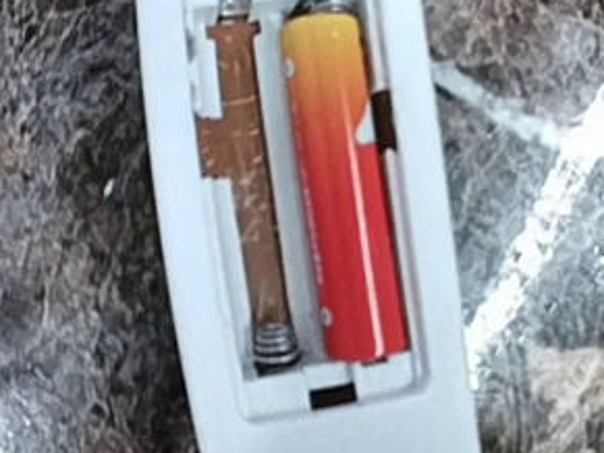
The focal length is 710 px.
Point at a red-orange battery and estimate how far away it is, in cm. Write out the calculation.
Pixel: (351, 235)
Endpoints: (316, 3), (370, 360)
Size in the image = sqrt((370 - 316)**2 + (360 - 3)**2) = 361 px
Actual size ~ 4.4 cm
Depth = focal length * actual size / size in the image = 710 * 4.4 / 361 = 8.7 cm
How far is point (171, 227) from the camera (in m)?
0.079
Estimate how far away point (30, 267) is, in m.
0.092
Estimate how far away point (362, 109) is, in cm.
8.5
